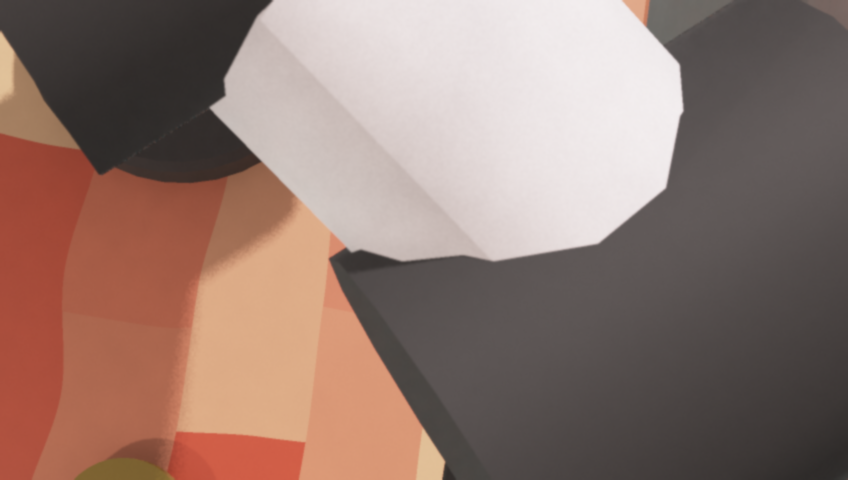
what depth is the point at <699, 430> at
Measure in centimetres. About 34 centimetres.
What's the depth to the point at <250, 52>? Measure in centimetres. About 34 centimetres.
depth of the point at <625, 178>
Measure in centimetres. About 35 centimetres.
